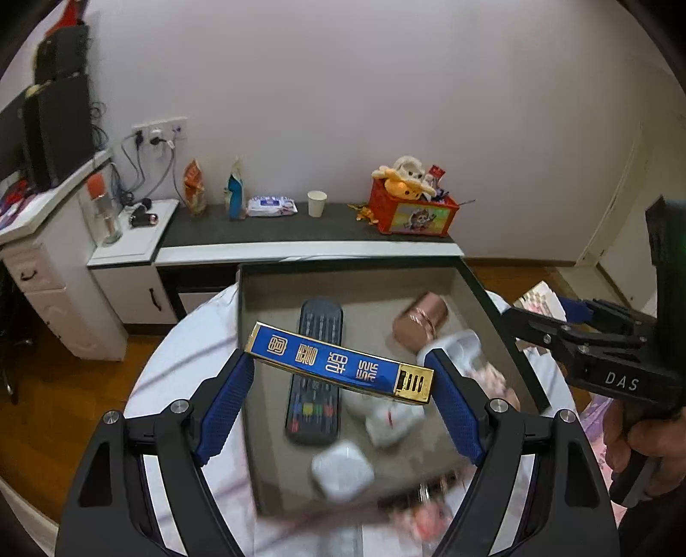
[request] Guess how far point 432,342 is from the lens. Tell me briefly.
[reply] Around 25.3 cm.
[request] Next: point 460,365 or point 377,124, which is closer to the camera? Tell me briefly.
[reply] Point 460,365 is nearer the lens.
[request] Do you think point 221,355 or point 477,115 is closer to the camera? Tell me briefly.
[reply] Going with point 221,355.
